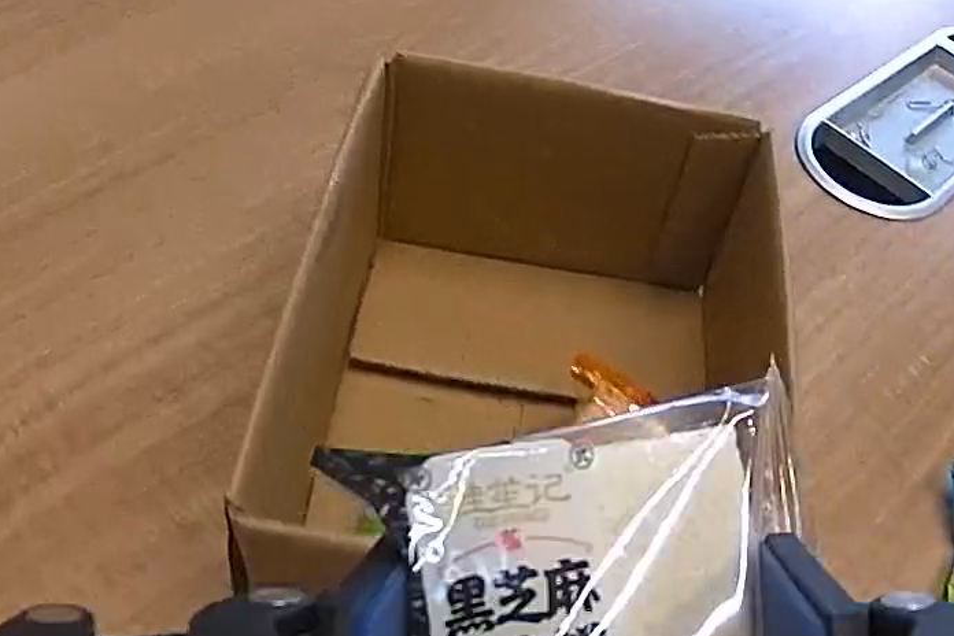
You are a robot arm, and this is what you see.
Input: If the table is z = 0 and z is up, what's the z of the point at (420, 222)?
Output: 23 mm.
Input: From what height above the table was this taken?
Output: 329 mm.
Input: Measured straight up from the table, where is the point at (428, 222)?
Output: 23 mm.
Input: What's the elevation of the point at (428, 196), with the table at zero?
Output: 37 mm.
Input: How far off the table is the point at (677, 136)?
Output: 86 mm.
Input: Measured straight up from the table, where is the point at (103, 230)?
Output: 0 mm.
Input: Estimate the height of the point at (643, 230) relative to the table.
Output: 35 mm.
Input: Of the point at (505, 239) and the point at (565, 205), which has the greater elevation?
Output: The point at (565, 205).
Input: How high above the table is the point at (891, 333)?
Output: 0 mm.
